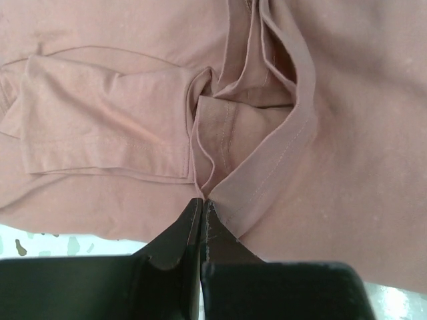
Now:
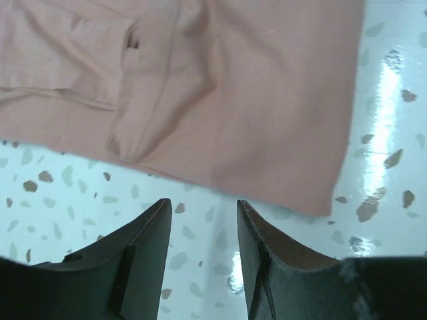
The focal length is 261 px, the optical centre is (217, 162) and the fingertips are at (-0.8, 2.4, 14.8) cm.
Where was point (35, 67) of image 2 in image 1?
[69, 142]
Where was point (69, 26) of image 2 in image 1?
[103, 85]
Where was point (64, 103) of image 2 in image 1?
[111, 180]
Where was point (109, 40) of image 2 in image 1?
[160, 97]
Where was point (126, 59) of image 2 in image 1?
[193, 119]
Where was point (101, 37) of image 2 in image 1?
[148, 95]
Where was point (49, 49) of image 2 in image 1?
[83, 118]
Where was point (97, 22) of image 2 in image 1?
[138, 76]
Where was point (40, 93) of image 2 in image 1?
[79, 172]
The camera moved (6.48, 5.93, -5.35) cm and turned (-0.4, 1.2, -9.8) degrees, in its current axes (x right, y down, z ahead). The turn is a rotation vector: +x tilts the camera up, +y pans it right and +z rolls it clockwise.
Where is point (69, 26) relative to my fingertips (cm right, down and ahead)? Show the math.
Match in image 1: (103, 85)
Lens distortion: small
With the camera's turn undone = (103, 85) rotated by (0.4, -1.2, 9.8) degrees = (111, 63)
Parallax in x = 111 − 69 = 42 px
Pixels from centre = 111 − 217 = -106 px
Depth = (focal length × move right − pixels from centre × move ahead) / parallax = (261 × 6.48 − (-106) × (-5.35)) / 42 = (1691.28 − 567.1) / 42 = 1124.18 / 42 = 26.8 cm
Right of the camera ≈ -15.5 cm
Down from the camera ≈ -14.2 cm
Offset = (right, down, depth) − fingertips = (-15.5, -14.2, 26.8) − (-0.8, 2.4, 14.8) = (-14.7, -16.6, 12.0) cm
Would the fingertips close on that exact spot? no
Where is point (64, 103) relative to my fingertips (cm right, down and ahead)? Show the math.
Match in image 1: (111, 180)
Lens distortion: small
With the camera's turn undone = (111, 180) rotated by (0.4, -1.2, 9.8) degrees = (103, 159)
Parallax in y = 159 − 103 = 56 px
Pixels from centre = 159 − 162 = -3 px
Depth = (focal length × move down − pixels from centre × move ahead) / parallax = (261 × 5.93 − (-3) × (-5.35)) / 56 = (1547.73 − 16.05) / 56 = 1531.68 / 56 = 27.4 cm
Right of the camera ≈ -16.4 cm
Down from the camera ≈ -6.2 cm
Offset = (right, down, depth) − fingertips = (-16.4, -6.2, 27.4) − (-0.8, 2.4, 14.8) = (-15.6, -8.6, 12.6) cm
Would the fingertips close on that exact spot? no
